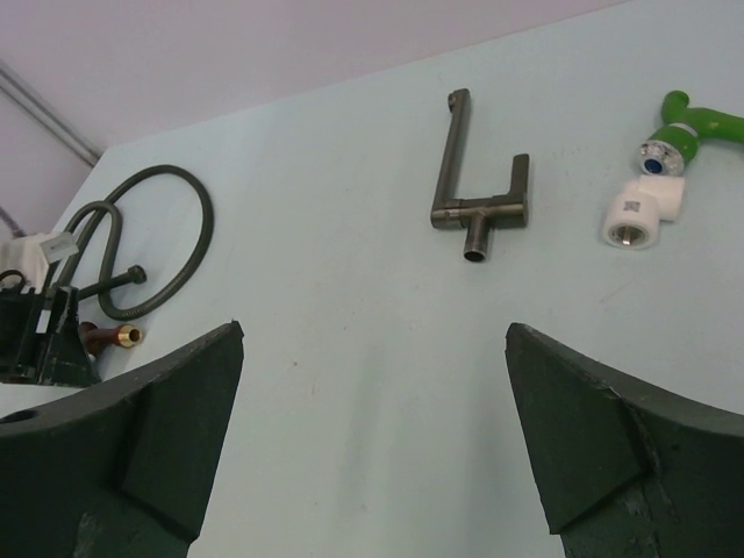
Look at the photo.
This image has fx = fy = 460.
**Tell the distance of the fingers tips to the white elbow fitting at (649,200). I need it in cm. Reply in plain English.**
The white elbow fitting at (649,200) is located 28.7 centimetres from the end effector's fingertips.

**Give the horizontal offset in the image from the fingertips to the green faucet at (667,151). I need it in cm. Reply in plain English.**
To be in line with the green faucet at (667,151), the fingertips should slide 23.2 centimetres right.

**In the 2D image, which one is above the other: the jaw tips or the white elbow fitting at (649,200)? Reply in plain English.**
The white elbow fitting at (649,200) appears above the jaw tips in the 2D image.

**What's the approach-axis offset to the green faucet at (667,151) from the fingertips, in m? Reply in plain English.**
To be level with the green faucet at (667,151), the gripper must still advance 0.224 metres.

